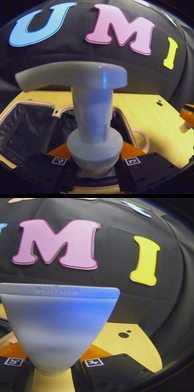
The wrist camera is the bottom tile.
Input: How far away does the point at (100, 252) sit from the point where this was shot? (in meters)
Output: 0.433 meters
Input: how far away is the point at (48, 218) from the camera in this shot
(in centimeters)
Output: 34.1 centimeters
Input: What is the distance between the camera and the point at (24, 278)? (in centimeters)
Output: 40.3 centimeters
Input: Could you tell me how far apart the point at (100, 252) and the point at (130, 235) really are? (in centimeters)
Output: 20.5 centimeters
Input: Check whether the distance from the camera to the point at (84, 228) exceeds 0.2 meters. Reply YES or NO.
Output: YES
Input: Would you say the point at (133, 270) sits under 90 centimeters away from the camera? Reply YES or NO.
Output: YES
